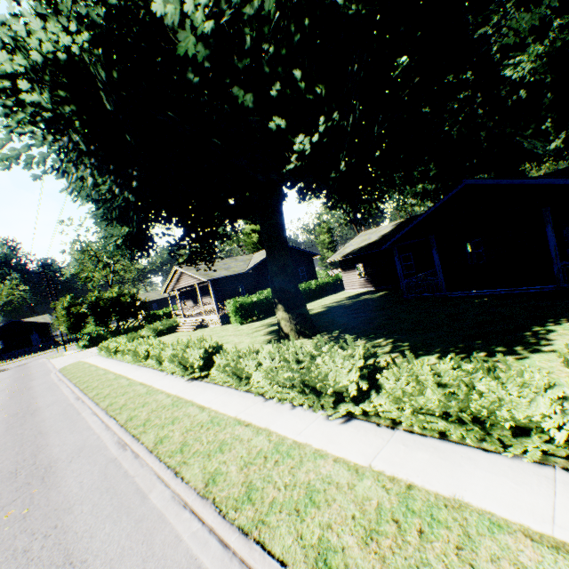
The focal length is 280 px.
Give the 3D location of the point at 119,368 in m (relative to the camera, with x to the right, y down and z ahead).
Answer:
(-10.32, 5.26, 17.80)

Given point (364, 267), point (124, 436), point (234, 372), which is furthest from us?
point (364, 267)

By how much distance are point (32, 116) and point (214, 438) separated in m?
11.0

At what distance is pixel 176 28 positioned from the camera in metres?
8.48

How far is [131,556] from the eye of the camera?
13.8 feet

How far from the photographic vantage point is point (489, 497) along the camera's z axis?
3.67 meters

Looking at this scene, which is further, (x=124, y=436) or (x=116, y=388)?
(x=116, y=388)

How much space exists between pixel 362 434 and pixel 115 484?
5332 millimetres

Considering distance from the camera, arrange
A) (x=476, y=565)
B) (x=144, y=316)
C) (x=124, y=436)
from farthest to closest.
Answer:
(x=144, y=316)
(x=124, y=436)
(x=476, y=565)

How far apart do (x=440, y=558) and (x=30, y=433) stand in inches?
526

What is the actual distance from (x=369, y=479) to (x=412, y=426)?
156cm

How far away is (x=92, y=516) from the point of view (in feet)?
17.1

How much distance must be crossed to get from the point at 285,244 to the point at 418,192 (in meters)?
25.0

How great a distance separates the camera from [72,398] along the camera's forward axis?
45.2 feet

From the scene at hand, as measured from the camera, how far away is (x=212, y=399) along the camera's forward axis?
9.14 metres

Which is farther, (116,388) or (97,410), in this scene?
(116,388)

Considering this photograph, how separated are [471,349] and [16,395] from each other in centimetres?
2461

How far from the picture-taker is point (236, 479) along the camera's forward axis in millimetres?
5129

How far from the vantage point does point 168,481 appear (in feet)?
18.4

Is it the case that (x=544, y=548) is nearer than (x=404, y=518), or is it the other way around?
(x=544, y=548)

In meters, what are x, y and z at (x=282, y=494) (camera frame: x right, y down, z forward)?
(-0.04, 3.35, 4.53)

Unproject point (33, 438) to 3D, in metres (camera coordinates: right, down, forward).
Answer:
(-8.64, 5.30, 9.78)

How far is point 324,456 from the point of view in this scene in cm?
518
